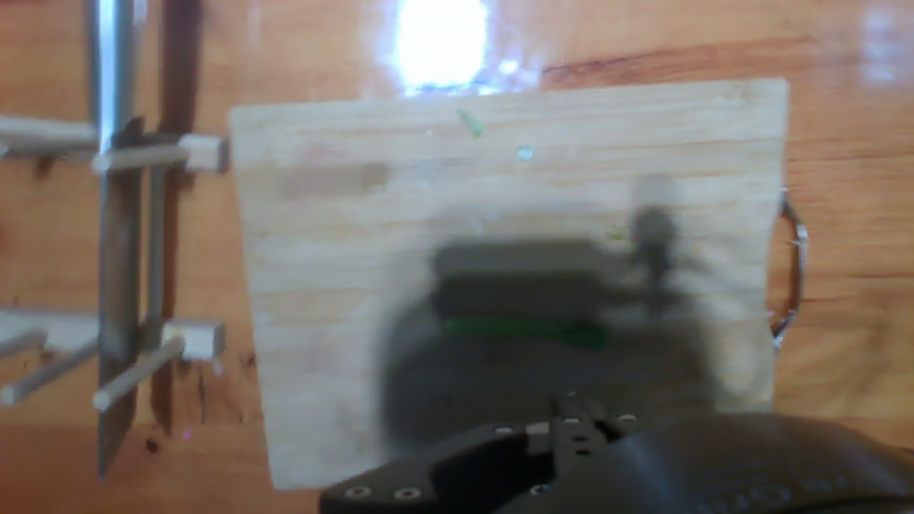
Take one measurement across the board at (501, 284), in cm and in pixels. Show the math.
Real span ≈ 32.3 cm
Opposite edges: (251, 298), (765, 271)
Apparent span = √((765 - 251)² + (298 - 271)²) = 515 px
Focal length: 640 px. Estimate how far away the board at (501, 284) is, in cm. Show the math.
Distance = focal length · real span / apparent span = 640 · 32.3 / 515 = 40.1 cm
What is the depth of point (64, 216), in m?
0.41
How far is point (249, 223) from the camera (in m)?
0.39
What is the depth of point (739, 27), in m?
0.40
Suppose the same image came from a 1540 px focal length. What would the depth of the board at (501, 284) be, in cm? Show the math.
Distance = focal length · real span / apparent span = 1540 · 32.3 / 515 = 96.6 cm
